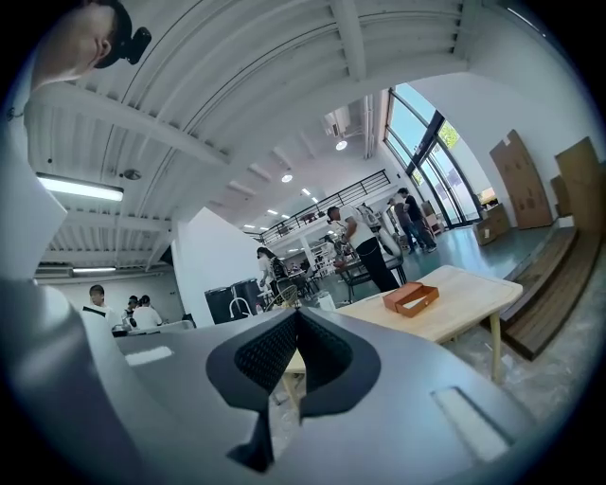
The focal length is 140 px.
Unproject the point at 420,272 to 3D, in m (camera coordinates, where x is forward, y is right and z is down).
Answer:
(2.101, 2.130, 0.589)

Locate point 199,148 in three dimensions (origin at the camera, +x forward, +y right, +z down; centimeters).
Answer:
(122.3, -112.4, -100.3)

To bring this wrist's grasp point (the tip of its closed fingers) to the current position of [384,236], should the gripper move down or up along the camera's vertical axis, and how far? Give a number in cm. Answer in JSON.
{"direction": "up", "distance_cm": 9.2}

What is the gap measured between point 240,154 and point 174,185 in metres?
1.118

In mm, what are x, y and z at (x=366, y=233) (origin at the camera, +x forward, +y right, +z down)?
(1636, 784, -71)

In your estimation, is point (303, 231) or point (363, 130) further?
point (303, 231)

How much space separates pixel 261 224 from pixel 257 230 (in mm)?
452

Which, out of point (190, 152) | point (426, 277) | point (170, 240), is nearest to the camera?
point (426, 277)

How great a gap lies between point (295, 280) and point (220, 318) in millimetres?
1869

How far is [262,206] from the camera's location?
7.907 m

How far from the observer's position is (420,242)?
3193 millimetres

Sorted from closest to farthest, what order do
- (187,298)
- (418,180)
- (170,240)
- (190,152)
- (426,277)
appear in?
(426,277) → (190,152) → (187,298) → (170,240) → (418,180)

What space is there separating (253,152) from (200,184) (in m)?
0.971

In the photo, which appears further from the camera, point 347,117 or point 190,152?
point 347,117

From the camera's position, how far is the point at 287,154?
247.95 inches

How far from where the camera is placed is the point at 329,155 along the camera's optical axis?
263.91 inches

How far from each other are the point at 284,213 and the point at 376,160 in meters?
5.502

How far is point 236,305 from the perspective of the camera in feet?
9.010

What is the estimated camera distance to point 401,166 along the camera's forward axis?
4.652 m

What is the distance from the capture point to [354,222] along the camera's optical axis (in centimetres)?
169.2

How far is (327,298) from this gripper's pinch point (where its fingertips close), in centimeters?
89.6

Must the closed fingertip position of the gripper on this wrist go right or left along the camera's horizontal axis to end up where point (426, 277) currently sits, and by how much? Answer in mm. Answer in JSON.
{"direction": "right", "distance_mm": 986}

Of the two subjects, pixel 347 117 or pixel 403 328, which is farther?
pixel 347 117

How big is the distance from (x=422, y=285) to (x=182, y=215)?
3318 millimetres

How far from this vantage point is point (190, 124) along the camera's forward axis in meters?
1.016

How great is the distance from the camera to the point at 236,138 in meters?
1.459

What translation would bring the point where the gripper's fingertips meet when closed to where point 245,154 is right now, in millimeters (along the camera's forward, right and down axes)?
(1468, -689, -1108)
